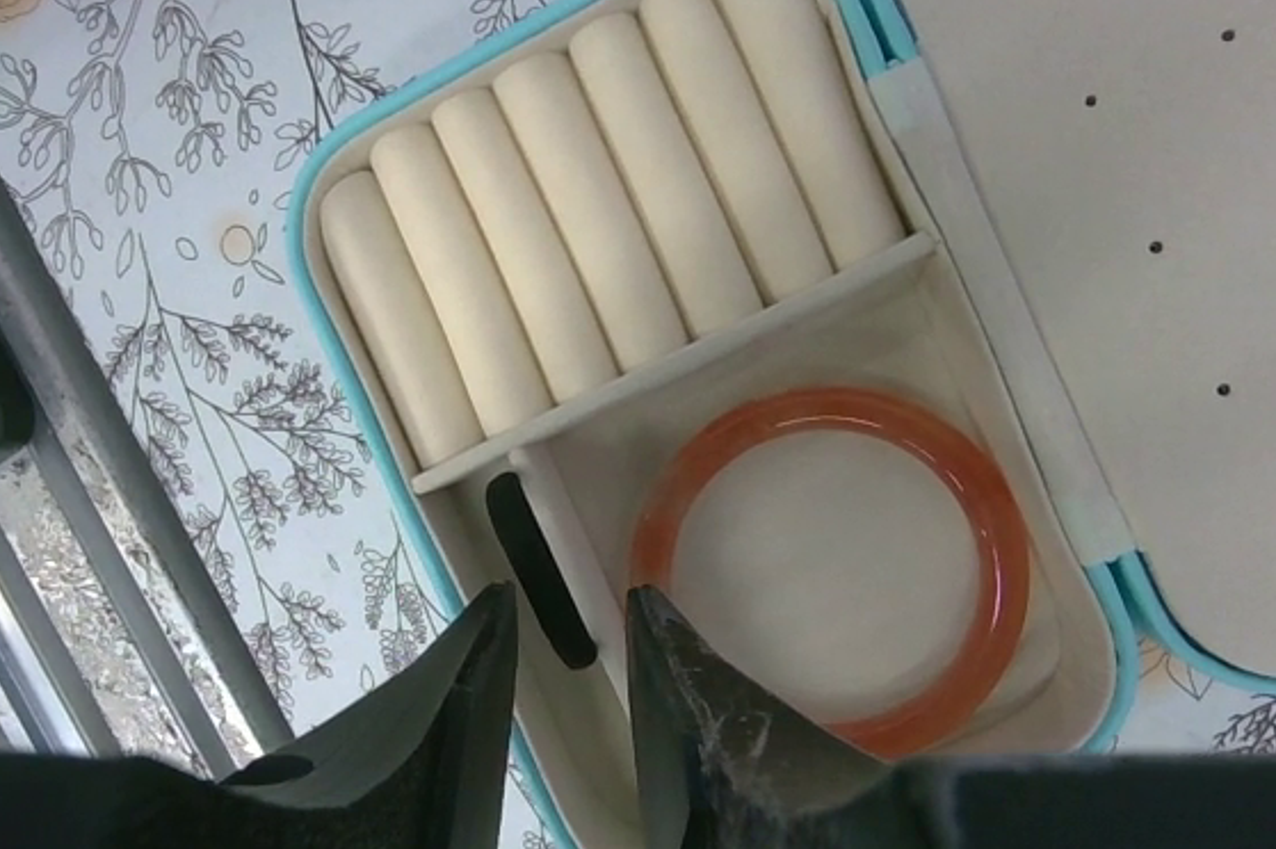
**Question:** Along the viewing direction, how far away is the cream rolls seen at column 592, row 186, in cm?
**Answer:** Looks like 16.0 cm.

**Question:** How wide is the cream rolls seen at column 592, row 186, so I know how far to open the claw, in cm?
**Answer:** Something like 1.3 cm.

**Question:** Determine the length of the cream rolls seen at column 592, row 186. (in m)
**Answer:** Best guess, 0.058 m.

